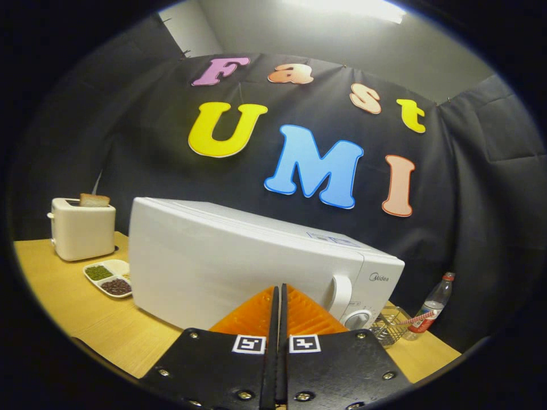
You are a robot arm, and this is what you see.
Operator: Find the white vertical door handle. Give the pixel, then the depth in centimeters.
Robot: (339, 295), 15.1 cm
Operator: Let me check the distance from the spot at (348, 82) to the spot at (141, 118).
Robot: Approx. 104.9 cm
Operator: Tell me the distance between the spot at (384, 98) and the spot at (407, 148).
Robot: Approx. 35.2 cm
